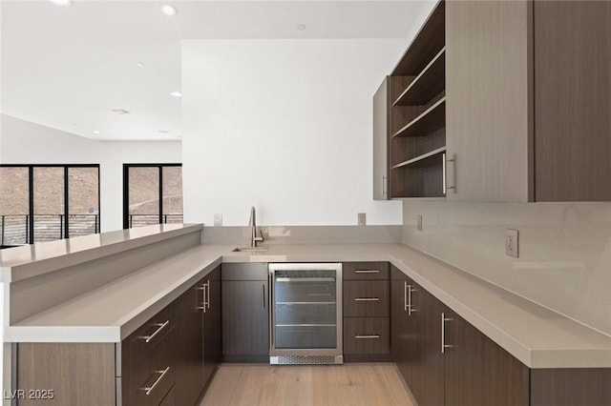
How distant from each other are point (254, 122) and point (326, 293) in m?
1.64

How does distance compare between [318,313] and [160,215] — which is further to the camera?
[160,215]

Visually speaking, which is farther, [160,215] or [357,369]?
[160,215]

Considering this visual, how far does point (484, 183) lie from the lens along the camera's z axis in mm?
1335

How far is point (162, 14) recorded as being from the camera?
284 cm

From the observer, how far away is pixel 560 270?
1.30m

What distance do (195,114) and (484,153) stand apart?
8.81ft

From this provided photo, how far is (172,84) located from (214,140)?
5.15 ft

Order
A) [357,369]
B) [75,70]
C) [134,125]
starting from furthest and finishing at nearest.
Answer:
1. [134,125]
2. [75,70]
3. [357,369]

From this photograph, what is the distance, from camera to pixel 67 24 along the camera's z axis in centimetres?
296

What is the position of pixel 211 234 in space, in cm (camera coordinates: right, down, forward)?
(-84, 28, 333)

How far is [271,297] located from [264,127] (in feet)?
5.01

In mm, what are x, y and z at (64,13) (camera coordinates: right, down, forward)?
(-1804, -1418, 2801)

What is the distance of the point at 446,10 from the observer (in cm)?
166

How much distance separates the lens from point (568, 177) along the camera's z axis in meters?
1.06

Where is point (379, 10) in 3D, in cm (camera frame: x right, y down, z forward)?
(56, -146, 283)

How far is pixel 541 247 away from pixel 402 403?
1.38 m

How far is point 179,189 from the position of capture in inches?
319

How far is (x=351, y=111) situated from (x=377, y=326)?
1.84 m

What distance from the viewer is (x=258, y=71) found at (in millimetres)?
3367

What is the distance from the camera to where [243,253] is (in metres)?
2.82

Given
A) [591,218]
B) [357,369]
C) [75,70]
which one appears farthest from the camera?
[75,70]
